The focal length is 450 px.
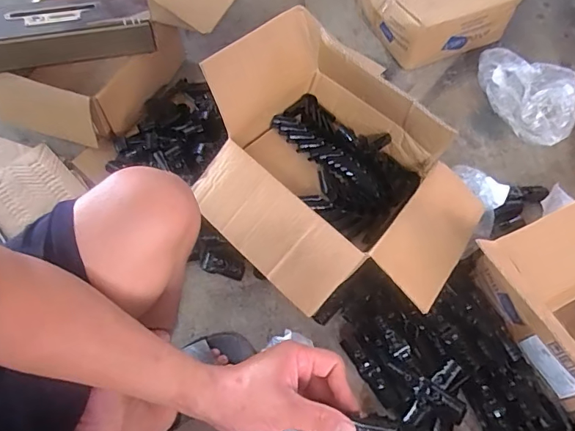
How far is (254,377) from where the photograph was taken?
0.414 meters

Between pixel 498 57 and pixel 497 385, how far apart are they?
763mm

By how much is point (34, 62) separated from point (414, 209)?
871 mm

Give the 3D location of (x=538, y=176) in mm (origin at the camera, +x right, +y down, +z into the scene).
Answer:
(571, -92, 1047)

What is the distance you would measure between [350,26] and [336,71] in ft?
1.619

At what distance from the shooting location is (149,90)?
40.59 inches

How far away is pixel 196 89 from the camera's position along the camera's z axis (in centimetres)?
108.0

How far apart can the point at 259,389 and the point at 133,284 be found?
6.57 inches

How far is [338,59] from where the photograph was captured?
841 millimetres

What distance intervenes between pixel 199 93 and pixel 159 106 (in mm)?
104

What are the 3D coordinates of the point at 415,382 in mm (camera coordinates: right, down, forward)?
(211, 276, 776)

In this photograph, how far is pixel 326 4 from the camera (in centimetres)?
128.7

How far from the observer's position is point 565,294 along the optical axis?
77.6 centimetres

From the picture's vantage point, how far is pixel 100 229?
44.1 cm

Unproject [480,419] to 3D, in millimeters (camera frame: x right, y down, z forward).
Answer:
(313, 330, 770)

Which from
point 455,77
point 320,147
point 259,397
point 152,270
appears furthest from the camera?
point 455,77

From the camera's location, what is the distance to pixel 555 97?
1023mm

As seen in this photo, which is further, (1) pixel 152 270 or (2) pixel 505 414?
(2) pixel 505 414

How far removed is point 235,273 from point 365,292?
0.814ft

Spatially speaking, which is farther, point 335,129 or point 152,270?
point 335,129

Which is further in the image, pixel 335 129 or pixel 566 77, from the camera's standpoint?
pixel 566 77

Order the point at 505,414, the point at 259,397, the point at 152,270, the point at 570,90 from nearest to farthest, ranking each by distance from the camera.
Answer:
1. the point at 259,397
2. the point at 152,270
3. the point at 505,414
4. the point at 570,90

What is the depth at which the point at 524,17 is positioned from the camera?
128.7 centimetres
